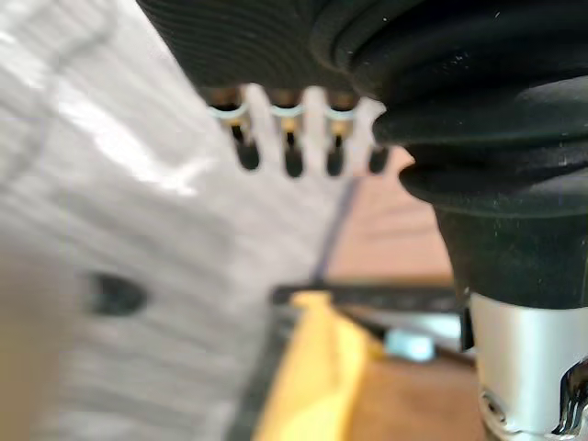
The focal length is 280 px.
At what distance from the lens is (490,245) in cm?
7.1

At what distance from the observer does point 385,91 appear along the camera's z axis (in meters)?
0.066

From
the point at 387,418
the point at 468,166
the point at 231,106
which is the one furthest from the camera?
the point at 387,418

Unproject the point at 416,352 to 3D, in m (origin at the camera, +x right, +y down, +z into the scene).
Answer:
(0.215, 0.236, 0.526)

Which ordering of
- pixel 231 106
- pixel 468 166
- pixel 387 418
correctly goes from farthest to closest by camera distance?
pixel 387 418 > pixel 231 106 > pixel 468 166

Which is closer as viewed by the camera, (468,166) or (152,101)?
(468,166)

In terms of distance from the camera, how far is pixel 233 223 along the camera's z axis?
630 millimetres

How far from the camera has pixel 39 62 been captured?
45.4cm

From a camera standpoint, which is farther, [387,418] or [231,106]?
[387,418]

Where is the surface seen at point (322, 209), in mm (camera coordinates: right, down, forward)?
(57, -51, 806)

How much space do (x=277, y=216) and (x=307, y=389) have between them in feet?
1.276

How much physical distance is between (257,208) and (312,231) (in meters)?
0.179

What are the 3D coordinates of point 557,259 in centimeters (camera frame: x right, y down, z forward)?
(5.8, 0.7, 6.4)

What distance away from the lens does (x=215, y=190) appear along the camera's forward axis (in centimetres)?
61.4

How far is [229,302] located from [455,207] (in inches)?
23.38

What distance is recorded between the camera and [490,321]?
8.7 centimetres

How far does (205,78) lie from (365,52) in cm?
4.8

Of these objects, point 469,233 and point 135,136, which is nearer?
point 469,233

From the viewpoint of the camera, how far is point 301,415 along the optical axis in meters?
0.460

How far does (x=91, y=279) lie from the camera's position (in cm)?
46.4

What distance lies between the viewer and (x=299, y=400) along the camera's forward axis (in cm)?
46.4

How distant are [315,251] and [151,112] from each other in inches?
19.48

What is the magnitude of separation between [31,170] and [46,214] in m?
0.072
